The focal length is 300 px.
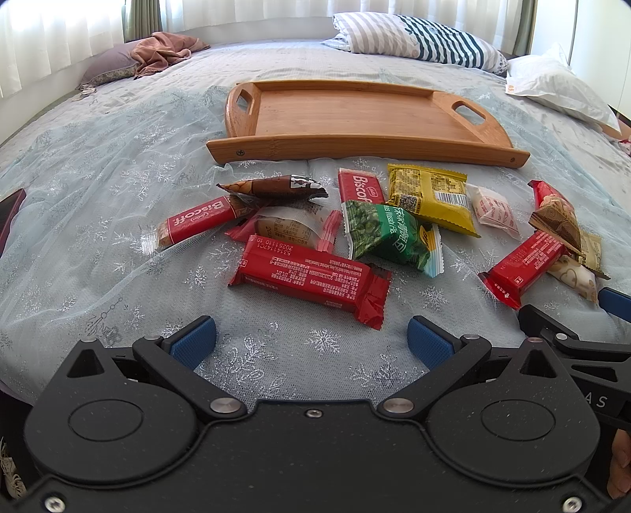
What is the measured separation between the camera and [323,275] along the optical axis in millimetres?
154

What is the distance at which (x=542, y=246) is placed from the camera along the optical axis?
161mm

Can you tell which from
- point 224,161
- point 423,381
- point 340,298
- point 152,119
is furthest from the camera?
point 152,119

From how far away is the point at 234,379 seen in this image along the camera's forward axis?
12.5cm

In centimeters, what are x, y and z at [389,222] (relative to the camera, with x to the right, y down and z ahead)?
(4.3, -1.5, 16.6)

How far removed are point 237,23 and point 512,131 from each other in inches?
62.47

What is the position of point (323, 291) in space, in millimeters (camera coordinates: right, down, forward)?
(4, 22, 149)

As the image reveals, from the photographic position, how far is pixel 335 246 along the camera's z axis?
184 millimetres

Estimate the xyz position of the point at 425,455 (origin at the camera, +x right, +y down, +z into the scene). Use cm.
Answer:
(2.1, 3.9, 4.3)

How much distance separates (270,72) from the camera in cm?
57.4

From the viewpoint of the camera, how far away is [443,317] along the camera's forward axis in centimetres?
15.2

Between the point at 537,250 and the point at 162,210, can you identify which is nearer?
the point at 537,250

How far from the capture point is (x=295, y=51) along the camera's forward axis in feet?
3.063

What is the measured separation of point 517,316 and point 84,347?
0.715 feet

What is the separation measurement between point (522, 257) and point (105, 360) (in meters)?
0.224

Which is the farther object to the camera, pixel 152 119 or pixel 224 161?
pixel 152 119

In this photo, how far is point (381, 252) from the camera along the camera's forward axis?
169mm

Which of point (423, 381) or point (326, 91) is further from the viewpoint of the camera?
point (326, 91)

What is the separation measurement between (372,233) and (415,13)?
5.924 feet

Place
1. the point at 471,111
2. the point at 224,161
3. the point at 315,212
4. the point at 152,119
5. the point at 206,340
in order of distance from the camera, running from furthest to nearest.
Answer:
1. the point at 471,111
2. the point at 152,119
3. the point at 224,161
4. the point at 315,212
5. the point at 206,340

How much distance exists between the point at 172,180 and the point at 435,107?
1.376 ft

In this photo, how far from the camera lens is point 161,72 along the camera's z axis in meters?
0.700
